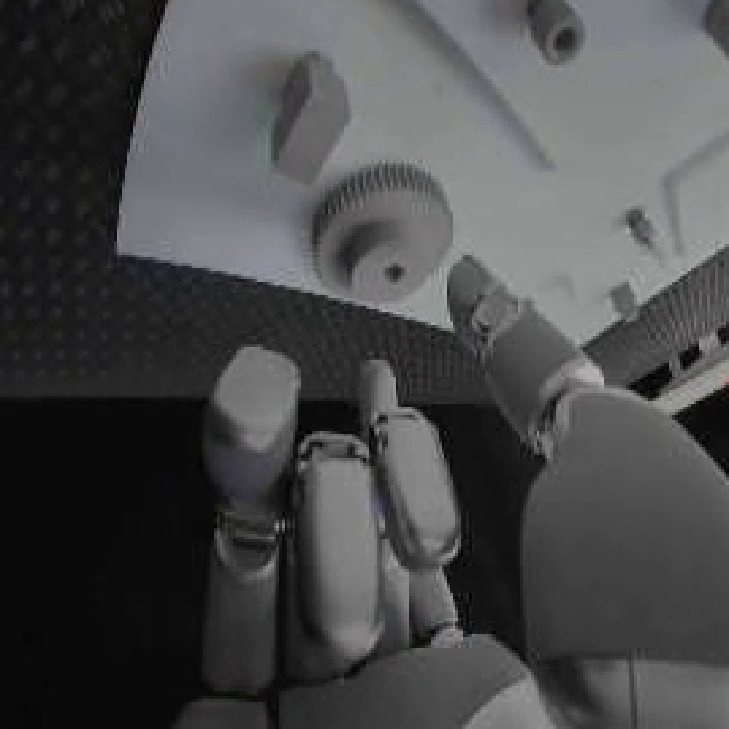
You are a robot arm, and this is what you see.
If you measured straight from the surface at (459, 204) to the surface at (153, 258) with a ruler, what would you get?
Options: 0.7 inches | 1.4 inches | 2.7 inches | 5.1 inches
=> 5.1 inches
the depth at the surface at (605, 207)?
Options: 6.7 inches | 9.4 inches
=> 6.7 inches
Estimate depth: the surface at (654, 147).
Options: 5.2 inches | 37.0 inches | 19.3 inches | 10.0 inches
=> 5.2 inches
Quick check: how far is the surface at (654, 147) from the surface at (253, 242)?
Options: 3.8 inches | 2.0 inches | 7.5 inches
=> 7.5 inches
Depth of the surface at (459, 204) from the viewer?
Options: 6.2 inches | 13.3 inches | 2.9 inches
=> 6.2 inches
If I'm looking through this camera, how far away is the surface at (681, 104)?
Options: 4.1 inches | 2.1 inches
=> 4.1 inches
How much distance separates the camera from the surface at (153, 258)?
Options: 5.5 inches | 3.4 inches
=> 5.5 inches
